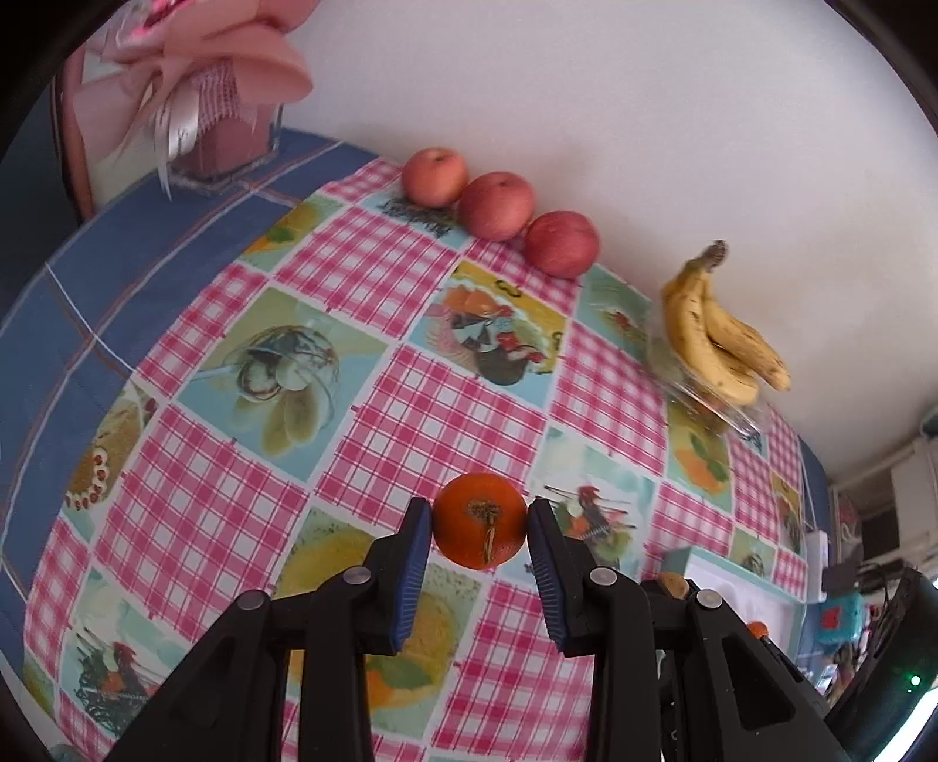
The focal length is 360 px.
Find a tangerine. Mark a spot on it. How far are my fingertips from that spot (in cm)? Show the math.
Where the fingertips would meet: pixel (474, 506), depth ≈ 13.1 cm
Tangerine: pixel (480, 514), depth ≈ 11.9 cm
Forward = object depth - fingertip depth = 11.9 - 13.1 = -1.2 cm
Right of the fingertips ≈ 0.2 cm
Down from the fingertips ≈ 0.0 cm
Total distance = √(forward² + right² + down²) = √((-1.2)² + 0.2² + 0.0²) = 1.2 cm
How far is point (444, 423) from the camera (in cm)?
24.2
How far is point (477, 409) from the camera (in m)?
0.26
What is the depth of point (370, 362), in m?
0.24
